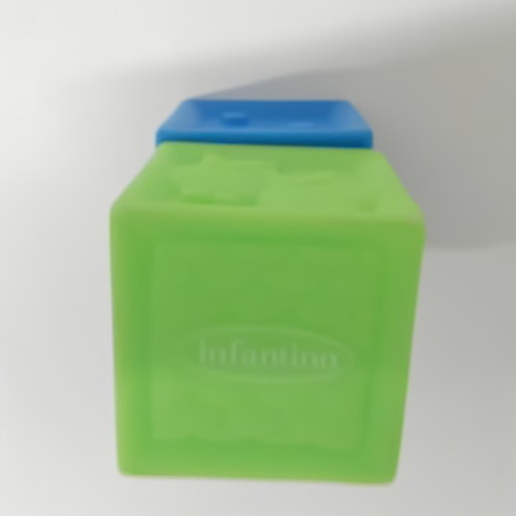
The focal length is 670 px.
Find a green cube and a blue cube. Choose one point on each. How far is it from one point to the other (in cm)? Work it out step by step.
Green cube: pixel (265, 263), depth ≈ 11.5 cm
Blue cube: pixel (288, 124), depth ≈ 17.8 cm
Offset in the image plane ≈ 3.1 cm
Depth offset = 17.8 - 11.5 = 6.3 cm
Total distance = √(offset in the image plane² + depth offset²) = √(3.1² + 6.3²) = 7.0 cm
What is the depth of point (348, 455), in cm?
12.6
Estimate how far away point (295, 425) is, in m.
0.124
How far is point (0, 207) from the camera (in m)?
0.218
